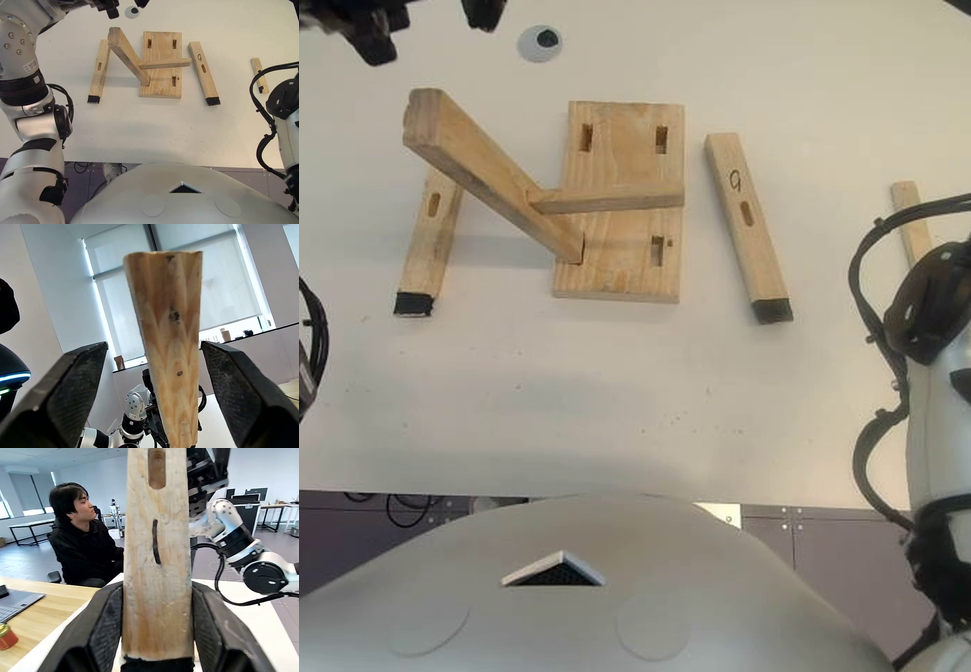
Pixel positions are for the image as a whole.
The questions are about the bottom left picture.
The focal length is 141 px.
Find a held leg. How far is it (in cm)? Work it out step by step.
Location: (156, 517)
Opposite edges: (124, 560), (190, 560)
Size in pixels = 190 − 124 = 66 px
Real size ≈ 3.9 cm
Depth = focal length × real size / size in pixels = 141 × 3.9 / 66 = 8.3 cm
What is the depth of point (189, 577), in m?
0.081
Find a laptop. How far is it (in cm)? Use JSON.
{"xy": [14, 604], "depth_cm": 61.9}
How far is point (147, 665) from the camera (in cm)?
7.8
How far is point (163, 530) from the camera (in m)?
0.082
